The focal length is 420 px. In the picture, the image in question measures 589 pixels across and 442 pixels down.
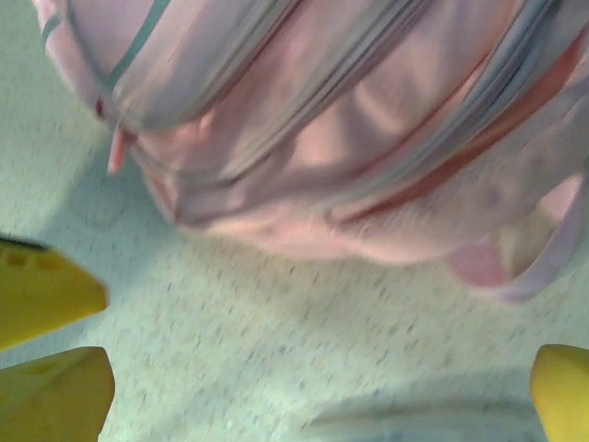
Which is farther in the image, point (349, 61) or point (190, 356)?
point (190, 356)

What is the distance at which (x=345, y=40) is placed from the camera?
155mm

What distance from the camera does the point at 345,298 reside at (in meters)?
0.243

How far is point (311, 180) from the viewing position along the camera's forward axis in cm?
18.7

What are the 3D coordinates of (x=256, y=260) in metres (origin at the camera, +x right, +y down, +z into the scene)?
(-0.025, 0.026, 0.278)

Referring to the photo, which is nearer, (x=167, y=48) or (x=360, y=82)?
(x=360, y=82)

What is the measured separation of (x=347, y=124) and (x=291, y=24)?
0.147 ft

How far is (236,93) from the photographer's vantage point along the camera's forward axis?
0.595 feet

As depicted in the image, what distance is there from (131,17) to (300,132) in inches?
4.22

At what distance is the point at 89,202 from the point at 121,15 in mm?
206

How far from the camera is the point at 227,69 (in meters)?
0.177

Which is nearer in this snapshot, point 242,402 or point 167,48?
point 167,48

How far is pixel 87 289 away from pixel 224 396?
0.120m

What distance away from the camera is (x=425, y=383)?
215mm

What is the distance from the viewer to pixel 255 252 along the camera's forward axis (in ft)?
0.917

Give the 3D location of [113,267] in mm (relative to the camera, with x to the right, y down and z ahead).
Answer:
(-146, 37, 347)

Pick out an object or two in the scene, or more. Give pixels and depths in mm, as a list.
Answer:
- student bag [325, 89]: 164 mm

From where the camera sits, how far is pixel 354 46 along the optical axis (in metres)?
0.155
